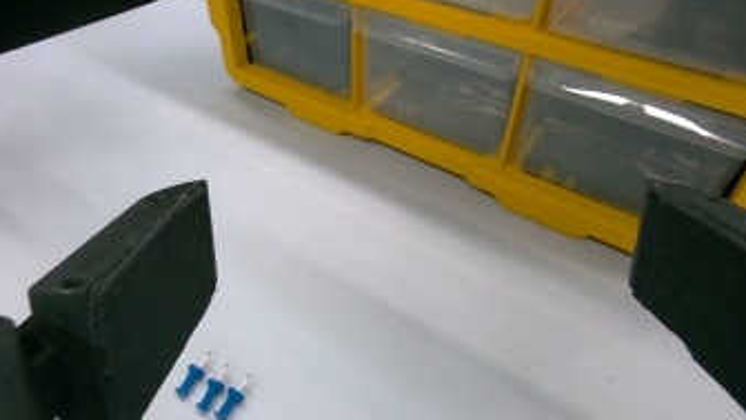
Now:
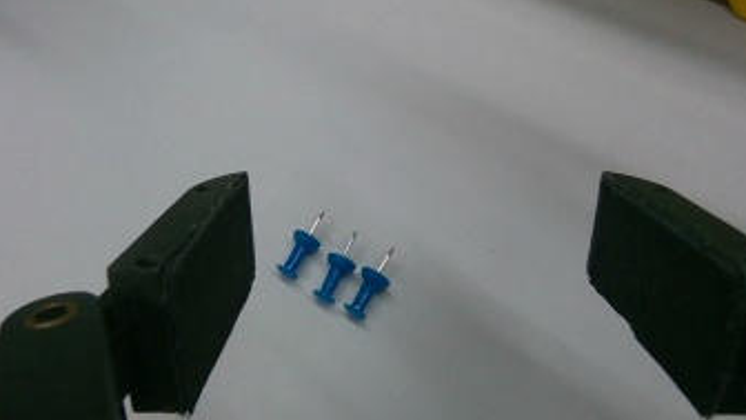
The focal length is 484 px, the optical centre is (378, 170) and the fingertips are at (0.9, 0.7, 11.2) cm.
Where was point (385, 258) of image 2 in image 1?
[244, 380]
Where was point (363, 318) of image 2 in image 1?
out of view
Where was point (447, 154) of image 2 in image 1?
[298, 309]
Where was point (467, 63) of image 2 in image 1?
[323, 245]
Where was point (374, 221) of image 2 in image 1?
[241, 356]
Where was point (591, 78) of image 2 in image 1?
[402, 255]
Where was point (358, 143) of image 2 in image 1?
[240, 302]
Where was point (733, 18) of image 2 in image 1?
[501, 209]
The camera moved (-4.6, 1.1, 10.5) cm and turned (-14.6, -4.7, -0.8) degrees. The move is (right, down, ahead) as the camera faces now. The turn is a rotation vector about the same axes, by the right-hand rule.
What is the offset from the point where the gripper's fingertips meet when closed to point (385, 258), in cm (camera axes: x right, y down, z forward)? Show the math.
Match in image 1: (244, 380)
Lens distortion: small
With the camera's turn undone = (244, 380) rotated by (14.6, 4.7, 0.8) degrees = (292, 242)
Parallax in x = 292 - 385 = -93 px
Pixels from centre = 292 - 378 = -86 px
Depth = (focal length * move right - pixels from centre * move ahead) / parallax = (484 * (-4.6) - (-86) * 10.5) / (-93) = (-2226.4 - (-903)) / (-93) = -1323.4 / (-93) = 14.2 cm
Right of the camera = (x - centre x) * depth / focal length = (385 - 378) * 14.2 / 484 = 0.2 cm
Down from the camera = (y - centre y) * depth / focal length = (258 - 170) * 14.2 / 484 = 2.6 cm
From the fingertips = (right, down, depth) - fingertips = (0.2, 2.6, 14.2) - (0.9, 0.7, 11.2) = (-0.7, 1.9, 3.0) cm
Between the fingers? no
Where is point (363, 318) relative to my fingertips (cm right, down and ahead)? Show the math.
Match in image 1: out of view, so can't triangulate
Depth by eye ≈ 13.4 cm
Right of the camera = (x - centre x) * depth / focal length = (363 - 378) * 13.4 / 484 = -0.4 cm
Down from the camera = (y - centre y) * depth / focal length = (318 - 170) * 13.4 / 484 = 4.1 cm
From the fingertips = (right, down, depth) - fingertips = (-0.4, 4.1, 13.4) - (0.9, 0.7, 11.2) = (-1.3, 3.4, 2.2) cm
Between the fingers? no
